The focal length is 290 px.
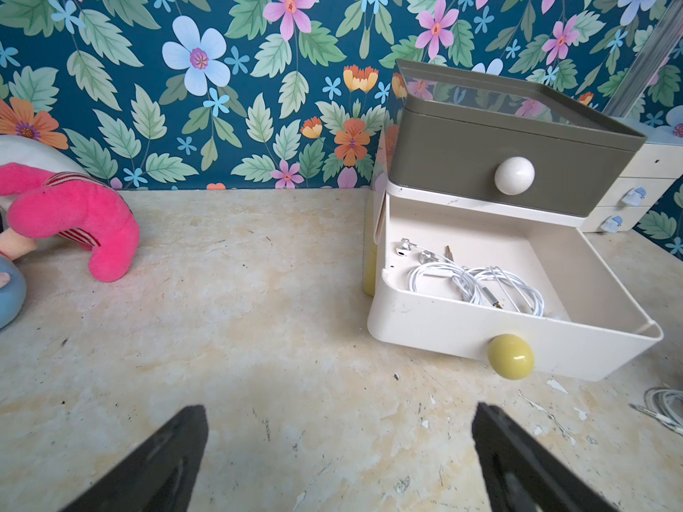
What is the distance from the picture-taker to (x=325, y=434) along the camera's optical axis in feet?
0.801

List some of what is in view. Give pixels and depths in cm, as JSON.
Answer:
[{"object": "yellow knob", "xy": [510, 356], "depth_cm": 19.1}]

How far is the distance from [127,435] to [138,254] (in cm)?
21.8

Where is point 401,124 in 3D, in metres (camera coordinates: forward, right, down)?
(0.243, 0.051, -0.104)

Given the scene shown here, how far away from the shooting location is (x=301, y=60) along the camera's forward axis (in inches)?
17.93

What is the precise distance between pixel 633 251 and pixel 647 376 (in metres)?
0.329

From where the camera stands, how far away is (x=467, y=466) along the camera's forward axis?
0.785 ft

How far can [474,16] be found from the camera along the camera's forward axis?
1.561 feet

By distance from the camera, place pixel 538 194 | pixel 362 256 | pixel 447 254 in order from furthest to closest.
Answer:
pixel 362 256 → pixel 447 254 → pixel 538 194

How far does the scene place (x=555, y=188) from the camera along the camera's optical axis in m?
0.247

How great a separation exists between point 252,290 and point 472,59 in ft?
1.745

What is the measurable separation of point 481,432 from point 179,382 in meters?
0.262

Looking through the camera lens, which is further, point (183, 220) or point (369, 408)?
point (183, 220)

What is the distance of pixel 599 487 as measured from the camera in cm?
23.9

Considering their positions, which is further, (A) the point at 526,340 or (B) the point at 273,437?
(B) the point at 273,437

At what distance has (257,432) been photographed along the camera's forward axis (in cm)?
23.9

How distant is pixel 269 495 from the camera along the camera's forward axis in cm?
21.0

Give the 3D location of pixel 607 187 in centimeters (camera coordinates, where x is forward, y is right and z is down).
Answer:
(24.5, 23.1, -5.6)
